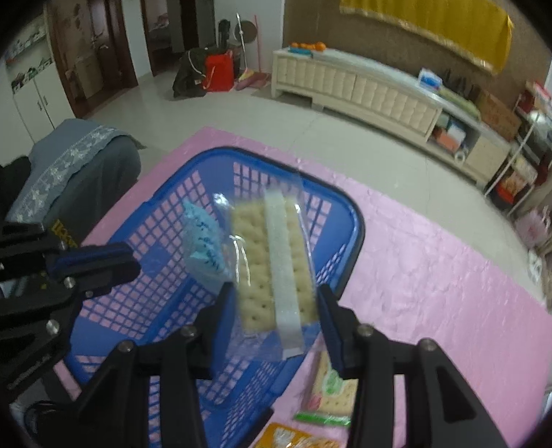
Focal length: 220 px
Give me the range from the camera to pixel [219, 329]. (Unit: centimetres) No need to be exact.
8 cm
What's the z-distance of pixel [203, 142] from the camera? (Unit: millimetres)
424 mm
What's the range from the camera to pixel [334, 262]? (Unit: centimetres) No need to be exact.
16 cm
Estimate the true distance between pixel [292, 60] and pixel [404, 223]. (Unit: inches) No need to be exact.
53 in
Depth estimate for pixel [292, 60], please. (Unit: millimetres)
1145 mm
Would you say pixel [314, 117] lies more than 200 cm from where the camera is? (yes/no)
no
